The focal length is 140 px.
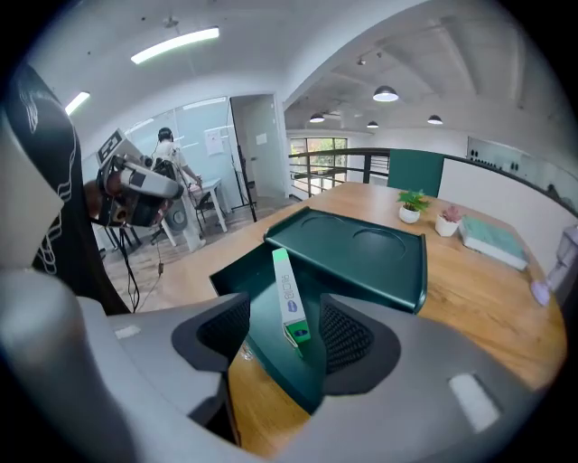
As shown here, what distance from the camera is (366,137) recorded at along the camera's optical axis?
15.250 feet

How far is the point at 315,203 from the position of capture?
0.53m

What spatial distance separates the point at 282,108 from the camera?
232.3cm

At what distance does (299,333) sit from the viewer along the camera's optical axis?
0.367ft

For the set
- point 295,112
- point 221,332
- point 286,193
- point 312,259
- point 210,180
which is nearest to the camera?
point 221,332

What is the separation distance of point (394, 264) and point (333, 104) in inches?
219.62

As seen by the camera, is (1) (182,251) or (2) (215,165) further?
(2) (215,165)

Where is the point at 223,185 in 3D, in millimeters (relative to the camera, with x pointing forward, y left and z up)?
(2581, 1311, 857)

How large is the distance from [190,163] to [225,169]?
731mm

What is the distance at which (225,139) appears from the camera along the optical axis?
89.56 inches

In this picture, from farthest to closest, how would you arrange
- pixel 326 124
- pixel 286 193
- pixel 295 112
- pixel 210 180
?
pixel 326 124
pixel 295 112
pixel 286 193
pixel 210 180

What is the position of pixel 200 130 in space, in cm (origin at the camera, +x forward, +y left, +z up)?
(204.5, 169.9, 188.5)

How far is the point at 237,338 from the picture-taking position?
0.07 metres

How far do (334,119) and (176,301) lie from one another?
611.1cm

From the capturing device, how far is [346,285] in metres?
0.15

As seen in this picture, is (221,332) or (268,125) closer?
(221,332)

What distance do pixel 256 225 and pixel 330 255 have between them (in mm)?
308

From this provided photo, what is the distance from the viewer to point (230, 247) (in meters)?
0.35

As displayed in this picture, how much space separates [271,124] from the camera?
2.51m

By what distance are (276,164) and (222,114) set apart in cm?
154.8

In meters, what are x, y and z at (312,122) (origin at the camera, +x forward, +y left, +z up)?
(4.193, -0.926, 3.821)

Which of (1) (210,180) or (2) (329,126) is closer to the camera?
(1) (210,180)

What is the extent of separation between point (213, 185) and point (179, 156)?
0.64 metres
